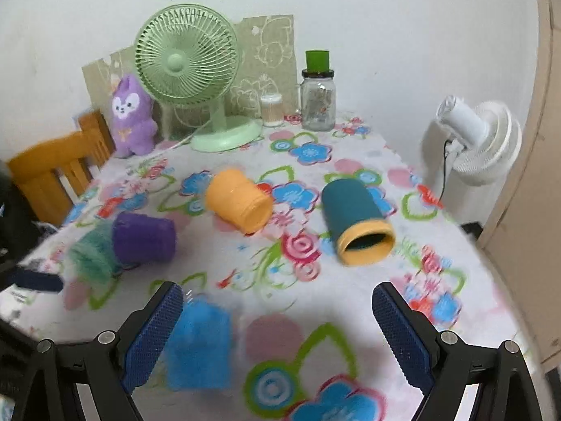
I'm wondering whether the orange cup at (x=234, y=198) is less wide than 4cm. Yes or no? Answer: no
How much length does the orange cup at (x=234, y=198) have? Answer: 9.0cm
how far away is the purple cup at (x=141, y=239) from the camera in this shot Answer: 26.8cm
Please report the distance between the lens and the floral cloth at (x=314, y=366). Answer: 19.7cm
